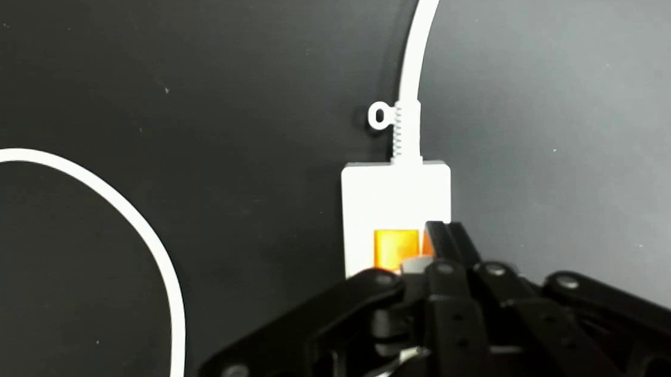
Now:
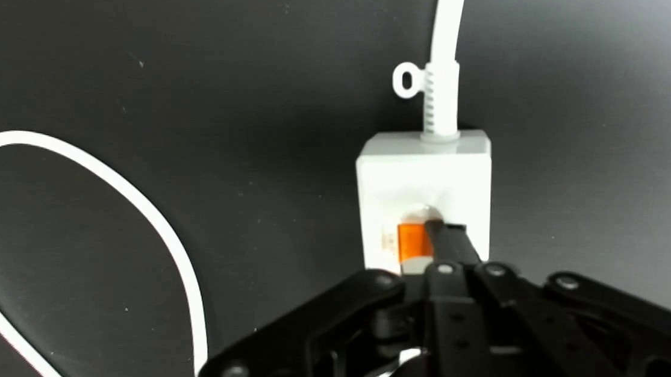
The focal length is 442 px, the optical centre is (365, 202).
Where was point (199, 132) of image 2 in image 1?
[211, 153]
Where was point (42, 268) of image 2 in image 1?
[4, 300]
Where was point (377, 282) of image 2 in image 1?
on the gripper
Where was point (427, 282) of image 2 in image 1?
on the gripper
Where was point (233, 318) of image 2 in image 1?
[218, 346]
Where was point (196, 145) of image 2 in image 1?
[206, 165]
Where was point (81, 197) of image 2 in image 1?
[72, 218]
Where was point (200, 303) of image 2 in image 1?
[185, 330]
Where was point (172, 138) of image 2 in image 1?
[184, 159]
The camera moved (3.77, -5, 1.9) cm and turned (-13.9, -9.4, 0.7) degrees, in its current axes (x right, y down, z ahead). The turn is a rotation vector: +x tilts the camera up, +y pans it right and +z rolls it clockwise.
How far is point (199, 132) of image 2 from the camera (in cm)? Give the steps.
Same point in image 1: (211, 153)
Lens distortion: small
With the camera's turn undone = (211, 153) rotated by (13.9, 9.4, -0.7) degrees = (281, 45)
Disparity in y = 45 − 132 = -87 px
Pixels from centre = 45 − 202 = -157 px
Depth = (focal length × move down − pixels from centre × move ahead) / disparity = (442 × (-5) − (-157) × 1.9) / (-87) = (-2210 − (-298.3)) / (-87) = -1911.7 / (-87) = 22.0 cm
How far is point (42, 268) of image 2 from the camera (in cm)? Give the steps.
Same point in image 1: (4, 300)
Lens distortion: small
With the camera's turn undone = (4, 300) rotated by (13.9, 9.4, -0.7) degrees = (118, 190)
Disparity in y = 190 − 268 = -78 px
Pixels from centre = 190 − 202 = -12 px
Depth = (focal length × move down − pixels from centre × move ahead) / disparity = (442 × (-5) − (-12) × 1.9) / (-78) = (-2210 − (-22.8)) / (-78) = -2187.2 / (-78) = 28.0 cm
